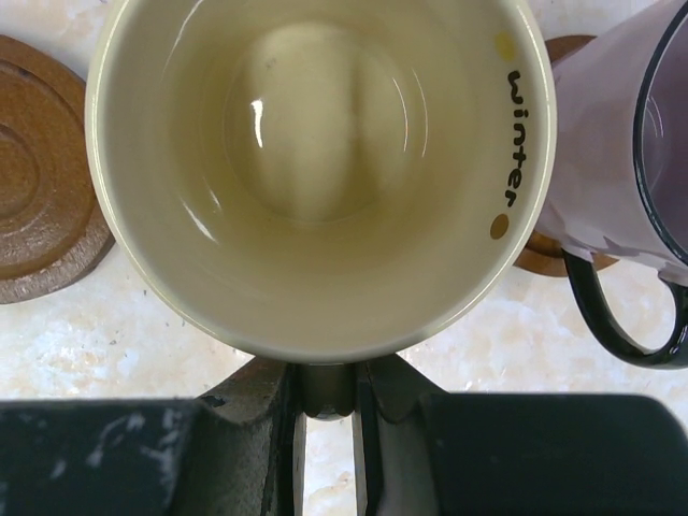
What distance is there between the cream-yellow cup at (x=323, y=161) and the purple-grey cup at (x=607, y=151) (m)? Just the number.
0.083
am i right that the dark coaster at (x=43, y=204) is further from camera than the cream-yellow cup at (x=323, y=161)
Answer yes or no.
yes
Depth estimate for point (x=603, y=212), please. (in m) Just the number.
0.126
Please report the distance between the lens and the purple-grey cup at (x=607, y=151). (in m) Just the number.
0.116
